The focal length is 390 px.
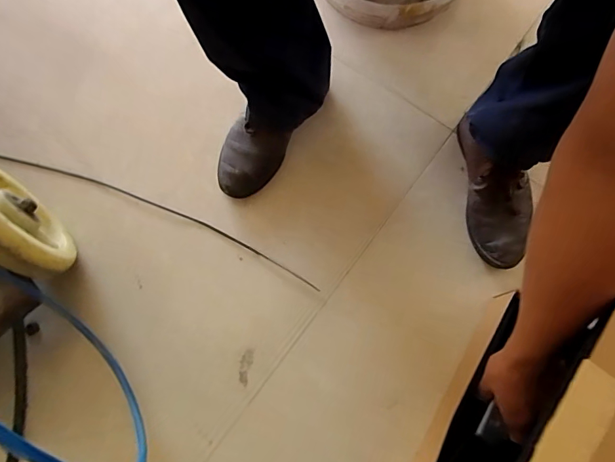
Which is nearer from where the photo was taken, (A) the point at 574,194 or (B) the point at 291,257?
(A) the point at 574,194

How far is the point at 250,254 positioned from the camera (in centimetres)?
62.7

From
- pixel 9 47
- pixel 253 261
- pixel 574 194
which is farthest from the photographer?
pixel 9 47

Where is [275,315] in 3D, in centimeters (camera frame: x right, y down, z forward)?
(-4.9, 13.0, 59.3)

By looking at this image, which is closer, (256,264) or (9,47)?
(256,264)

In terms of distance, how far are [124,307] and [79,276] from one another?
0.081m

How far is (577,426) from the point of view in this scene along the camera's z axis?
286 millimetres

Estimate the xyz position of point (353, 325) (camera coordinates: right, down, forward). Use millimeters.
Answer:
(70, 147, 592)

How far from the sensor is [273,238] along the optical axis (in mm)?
633

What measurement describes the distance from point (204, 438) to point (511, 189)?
565 millimetres

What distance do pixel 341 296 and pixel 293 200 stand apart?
0.176 metres

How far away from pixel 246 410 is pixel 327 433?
0.120 m

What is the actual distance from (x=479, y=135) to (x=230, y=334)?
471mm

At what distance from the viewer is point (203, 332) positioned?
1.923 ft

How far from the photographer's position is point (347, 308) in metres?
0.598

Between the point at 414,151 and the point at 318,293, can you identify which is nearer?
the point at 318,293

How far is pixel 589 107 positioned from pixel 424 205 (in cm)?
40.2

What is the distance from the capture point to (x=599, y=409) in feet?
0.953

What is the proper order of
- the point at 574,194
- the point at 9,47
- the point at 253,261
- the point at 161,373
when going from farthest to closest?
the point at 9,47 > the point at 253,261 > the point at 161,373 > the point at 574,194

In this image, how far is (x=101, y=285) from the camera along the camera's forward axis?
1.979 ft

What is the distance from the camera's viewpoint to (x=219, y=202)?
0.661m

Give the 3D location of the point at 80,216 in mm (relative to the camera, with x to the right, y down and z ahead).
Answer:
(-357, -20, 633)

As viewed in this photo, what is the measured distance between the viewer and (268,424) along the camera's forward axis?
0.544 meters
